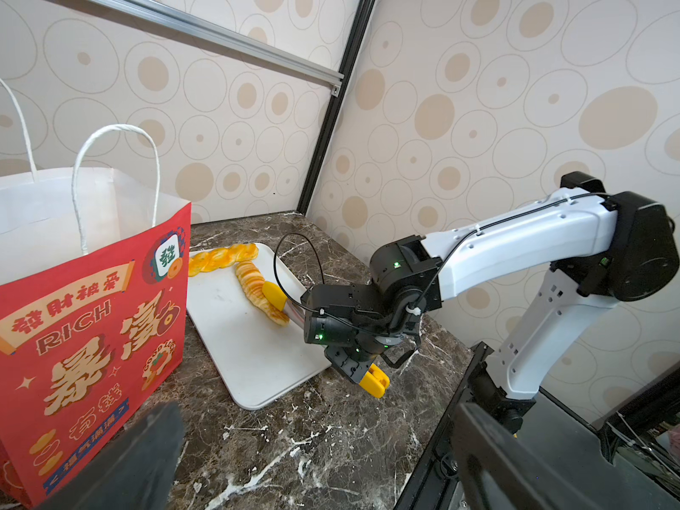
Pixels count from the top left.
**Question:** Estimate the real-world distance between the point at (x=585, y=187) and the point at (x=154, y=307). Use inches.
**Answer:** 20.0 in

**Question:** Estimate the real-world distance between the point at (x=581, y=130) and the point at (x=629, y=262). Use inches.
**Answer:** 16.9 in

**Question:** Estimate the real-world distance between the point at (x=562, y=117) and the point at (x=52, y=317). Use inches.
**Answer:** 34.3 in

